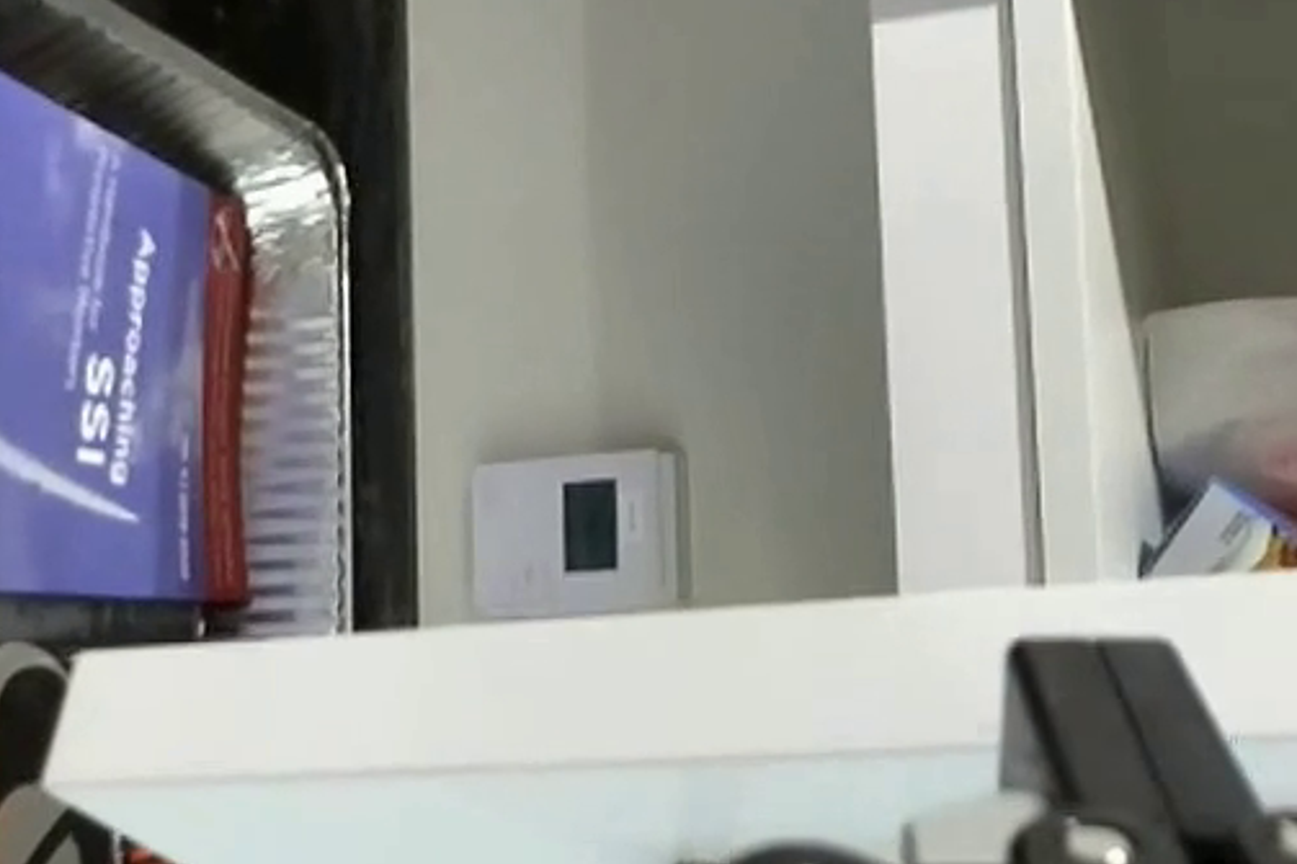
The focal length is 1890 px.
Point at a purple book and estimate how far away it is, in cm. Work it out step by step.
Pixel: (81, 210)
Opposite edges: (78, 596), (85, 119)
Size in the image = √((85 − 78)² + (596 − 119)²) = 477 px
Actual size ≈ 22.5 cm
Depth = focal length × actual size / size in the image = 1890 × 22.5 / 477 = 89.2 cm
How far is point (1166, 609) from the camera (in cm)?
20.0
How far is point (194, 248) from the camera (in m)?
1.003
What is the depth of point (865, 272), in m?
0.979
